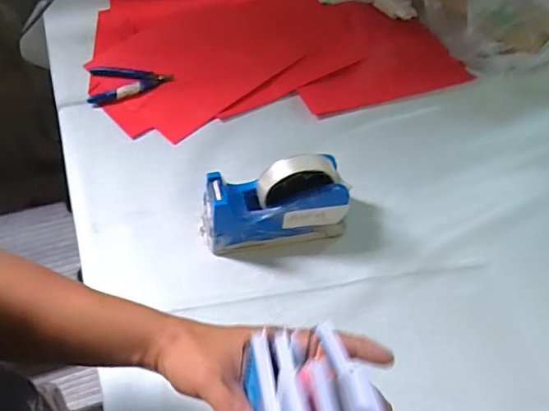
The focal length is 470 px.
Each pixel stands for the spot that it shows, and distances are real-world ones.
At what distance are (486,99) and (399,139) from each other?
0.16 meters

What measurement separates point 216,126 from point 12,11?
54.6 cm

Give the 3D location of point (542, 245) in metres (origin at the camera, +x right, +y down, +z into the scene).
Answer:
(0.328, 0.049, 0.579)

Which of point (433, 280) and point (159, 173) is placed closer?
point (433, 280)

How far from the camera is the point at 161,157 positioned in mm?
620

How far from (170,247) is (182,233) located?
0.02m

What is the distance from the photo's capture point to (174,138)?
25.12 inches

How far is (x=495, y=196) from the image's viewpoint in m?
0.62

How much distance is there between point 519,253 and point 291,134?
32.0cm

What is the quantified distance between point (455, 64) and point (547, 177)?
22.6 centimetres

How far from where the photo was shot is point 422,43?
0.77 meters

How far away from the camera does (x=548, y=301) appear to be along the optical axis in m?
0.54

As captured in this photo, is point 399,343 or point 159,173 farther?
point 159,173

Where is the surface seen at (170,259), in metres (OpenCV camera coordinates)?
(-0.119, 0.062, 0.542)

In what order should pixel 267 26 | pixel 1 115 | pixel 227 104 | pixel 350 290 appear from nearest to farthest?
pixel 350 290 < pixel 227 104 < pixel 267 26 < pixel 1 115

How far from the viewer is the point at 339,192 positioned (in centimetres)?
51.1

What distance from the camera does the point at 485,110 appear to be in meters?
0.69

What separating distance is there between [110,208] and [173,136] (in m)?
0.13

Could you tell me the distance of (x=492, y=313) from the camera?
0.52 metres

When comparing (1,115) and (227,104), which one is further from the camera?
(1,115)

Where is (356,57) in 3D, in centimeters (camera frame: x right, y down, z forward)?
(12.5, -22.7, 72.3)

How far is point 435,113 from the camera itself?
0.68m

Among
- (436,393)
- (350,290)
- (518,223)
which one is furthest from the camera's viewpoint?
(518,223)
